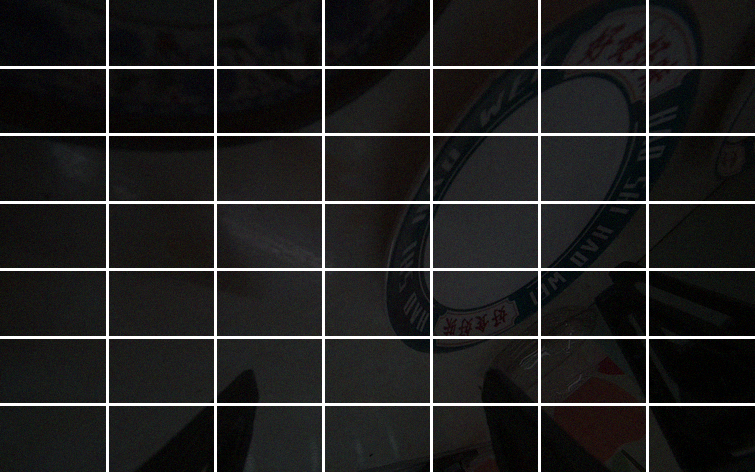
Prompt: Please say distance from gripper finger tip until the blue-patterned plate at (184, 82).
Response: 9.8 cm.

